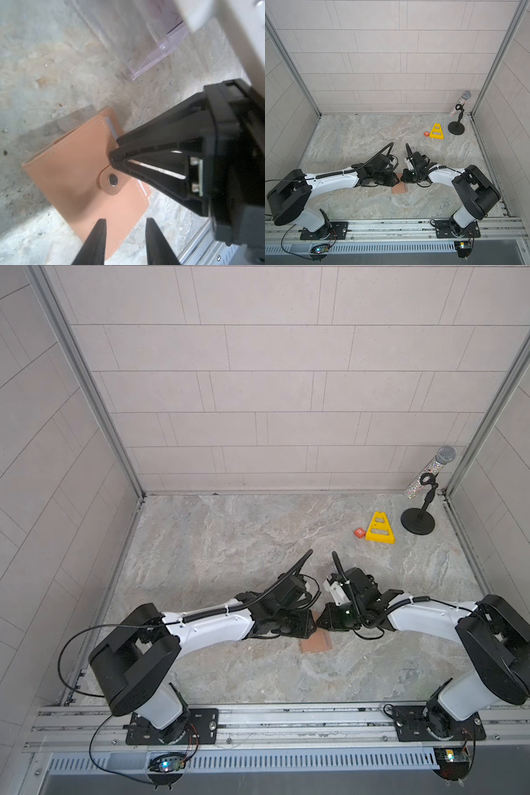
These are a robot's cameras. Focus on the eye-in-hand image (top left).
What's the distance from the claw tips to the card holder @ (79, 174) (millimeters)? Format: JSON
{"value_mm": 49}
